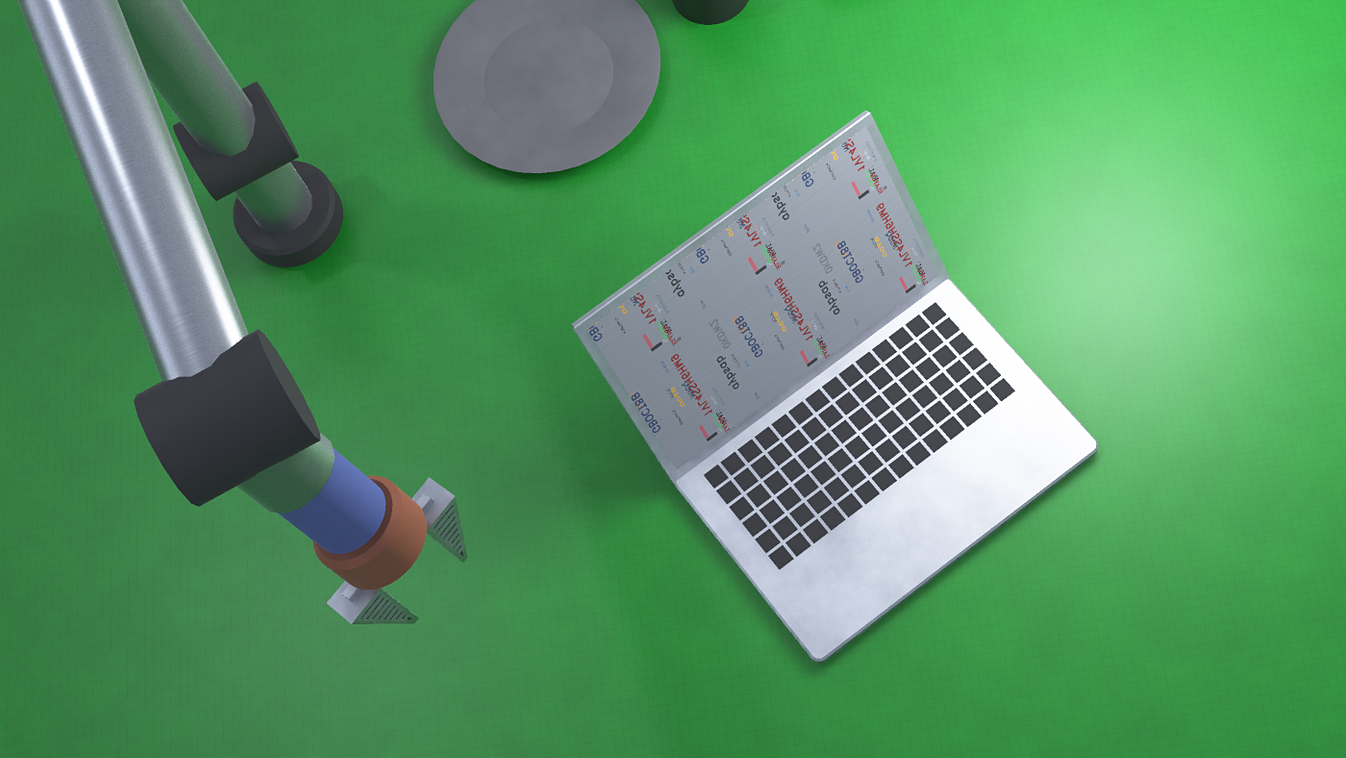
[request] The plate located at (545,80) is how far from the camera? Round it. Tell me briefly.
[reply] Looks like 190 cm.
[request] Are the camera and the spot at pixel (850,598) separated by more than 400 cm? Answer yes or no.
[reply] no
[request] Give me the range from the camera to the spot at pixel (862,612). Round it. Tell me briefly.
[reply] It's roughly 165 cm from the lens.
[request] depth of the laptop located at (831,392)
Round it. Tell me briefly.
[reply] 173 cm from the camera.
